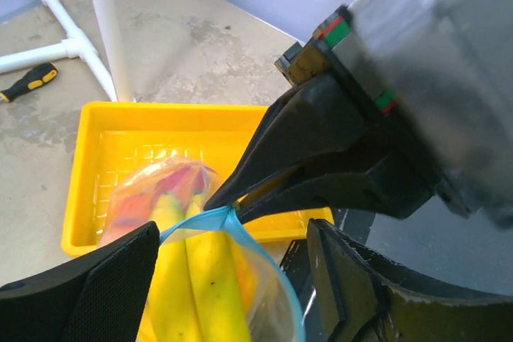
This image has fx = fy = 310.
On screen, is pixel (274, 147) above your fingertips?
Yes.
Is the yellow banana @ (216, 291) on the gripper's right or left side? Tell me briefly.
Hmm, left.
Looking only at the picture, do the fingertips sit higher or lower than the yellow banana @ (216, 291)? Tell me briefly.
In the picture, the fingertips appear higher than the yellow banana @ (216, 291).
